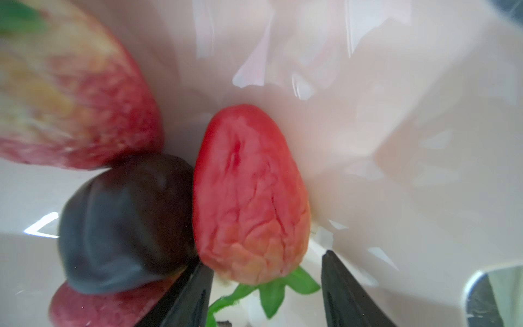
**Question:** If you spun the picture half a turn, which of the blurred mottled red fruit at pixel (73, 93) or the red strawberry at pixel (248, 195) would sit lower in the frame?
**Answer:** the blurred mottled red fruit

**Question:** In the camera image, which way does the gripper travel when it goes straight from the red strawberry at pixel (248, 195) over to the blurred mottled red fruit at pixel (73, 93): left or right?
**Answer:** left

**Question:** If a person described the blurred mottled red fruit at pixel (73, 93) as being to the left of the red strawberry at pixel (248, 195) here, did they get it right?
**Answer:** yes

